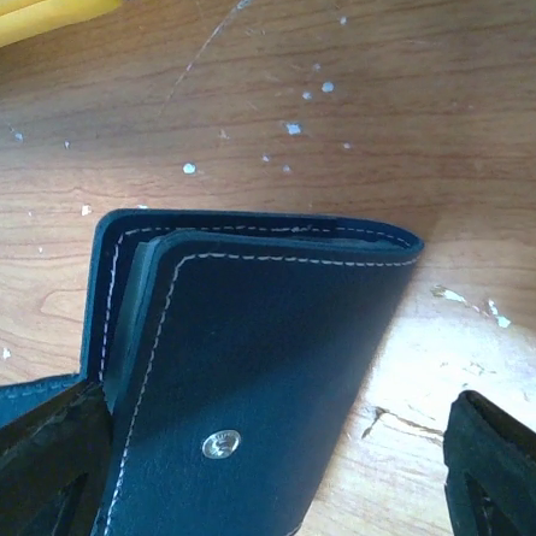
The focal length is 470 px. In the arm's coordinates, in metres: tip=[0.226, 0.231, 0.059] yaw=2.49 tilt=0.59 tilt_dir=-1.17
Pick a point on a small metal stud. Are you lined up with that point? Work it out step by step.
Small metal stud: pixel (215, 443)
Where the gripper would land: (321, 370)
Error right in the image ≈ -0.016 m
Error up in the image ≈ -0.012 m
Image right, in the arm's axes = (cos(yaw), sin(yaw)) = (cos(2.49), sin(2.49)) = (-0.795, 0.606)
Image up, in the arm's axes = (-sin(yaw), cos(yaw)) = (-0.606, -0.795)
Move = error right × image right + error up × image up = -0.016 × (-0.795, 0.606) + (-0.012) × (-0.606, -0.795) = (0.020, 0.000) m
Goal = tip + move = (0.226, 0.231) + (0.020, 0.000) = (0.246, 0.231) m
Length of the move = √(0.020² + 0.000²) = 0.02000 m
Lined up (within 0.02 m)? 0.02000 ≥ 0.02, so no
